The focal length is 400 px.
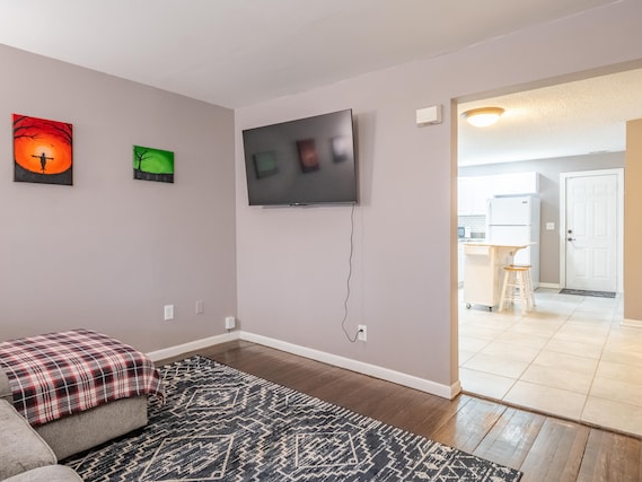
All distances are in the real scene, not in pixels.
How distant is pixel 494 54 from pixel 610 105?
2.15 metres

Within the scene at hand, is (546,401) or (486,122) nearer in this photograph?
(546,401)

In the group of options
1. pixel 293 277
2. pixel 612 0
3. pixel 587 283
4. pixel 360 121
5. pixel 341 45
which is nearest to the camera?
pixel 612 0

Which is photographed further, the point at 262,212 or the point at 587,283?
the point at 587,283

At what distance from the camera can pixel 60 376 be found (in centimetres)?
197

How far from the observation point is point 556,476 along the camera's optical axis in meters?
1.83

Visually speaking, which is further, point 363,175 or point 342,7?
point 363,175

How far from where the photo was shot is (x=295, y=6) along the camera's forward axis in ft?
6.94

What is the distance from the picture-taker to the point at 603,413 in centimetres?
241

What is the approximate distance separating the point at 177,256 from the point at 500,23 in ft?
9.80

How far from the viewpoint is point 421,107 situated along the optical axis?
2.76 meters

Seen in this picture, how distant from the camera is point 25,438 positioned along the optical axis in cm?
144

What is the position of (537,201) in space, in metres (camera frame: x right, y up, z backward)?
(3.75, 0.68, -6.89)

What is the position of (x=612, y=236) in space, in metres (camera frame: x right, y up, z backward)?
(4.73, 0.07, -6.42)

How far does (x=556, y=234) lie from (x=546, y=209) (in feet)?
1.54

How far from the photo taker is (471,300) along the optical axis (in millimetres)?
5381

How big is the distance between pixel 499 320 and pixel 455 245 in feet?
8.47

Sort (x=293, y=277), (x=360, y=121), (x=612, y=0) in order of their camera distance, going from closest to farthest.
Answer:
(x=612, y=0), (x=360, y=121), (x=293, y=277)

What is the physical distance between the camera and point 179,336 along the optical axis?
3.64 metres

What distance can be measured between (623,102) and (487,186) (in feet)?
12.4

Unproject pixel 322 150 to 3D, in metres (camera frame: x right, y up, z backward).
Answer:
(0.01, 0.70, -3.11)

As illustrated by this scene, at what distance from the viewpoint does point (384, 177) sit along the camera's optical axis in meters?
2.99

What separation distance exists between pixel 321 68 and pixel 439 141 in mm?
1030
